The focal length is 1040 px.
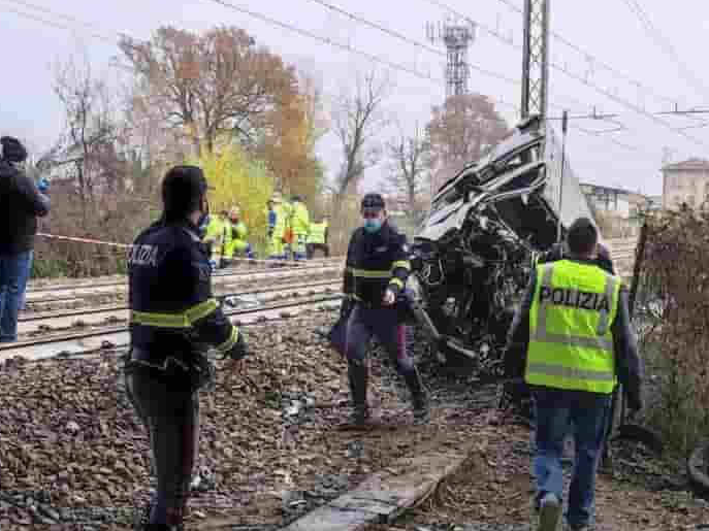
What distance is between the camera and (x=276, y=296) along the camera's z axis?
645 inches

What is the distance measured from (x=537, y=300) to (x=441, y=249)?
411 centimetres

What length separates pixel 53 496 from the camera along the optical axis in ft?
21.3

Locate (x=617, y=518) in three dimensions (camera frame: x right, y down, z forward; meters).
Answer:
(1.79, 1.72, 6.99)

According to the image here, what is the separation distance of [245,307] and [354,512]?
27.1ft

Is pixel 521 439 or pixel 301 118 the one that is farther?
pixel 301 118

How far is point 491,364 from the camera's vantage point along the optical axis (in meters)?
10.5

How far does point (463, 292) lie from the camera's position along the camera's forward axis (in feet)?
34.4

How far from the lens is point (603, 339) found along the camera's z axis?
6.12m

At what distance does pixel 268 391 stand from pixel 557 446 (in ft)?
12.6

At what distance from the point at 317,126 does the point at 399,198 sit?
10.4 meters

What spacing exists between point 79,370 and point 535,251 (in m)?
4.69

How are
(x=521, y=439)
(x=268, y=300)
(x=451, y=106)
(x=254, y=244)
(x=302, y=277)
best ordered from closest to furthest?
(x=521, y=439)
(x=268, y=300)
(x=302, y=277)
(x=254, y=244)
(x=451, y=106)

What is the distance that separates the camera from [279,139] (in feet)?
161

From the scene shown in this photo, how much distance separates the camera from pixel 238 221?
26.5m

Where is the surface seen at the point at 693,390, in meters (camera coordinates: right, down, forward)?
(2.79, 1.03, 8.47)

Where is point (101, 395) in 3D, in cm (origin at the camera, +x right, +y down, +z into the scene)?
(-194, 100, 798)

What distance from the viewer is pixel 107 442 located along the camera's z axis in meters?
7.37

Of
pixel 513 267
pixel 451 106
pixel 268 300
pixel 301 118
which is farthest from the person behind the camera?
pixel 451 106

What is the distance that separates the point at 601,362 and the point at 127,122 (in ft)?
97.0

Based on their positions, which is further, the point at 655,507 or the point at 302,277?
the point at 302,277

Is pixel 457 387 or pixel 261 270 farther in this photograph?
pixel 261 270

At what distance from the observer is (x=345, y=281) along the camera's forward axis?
9.01 metres
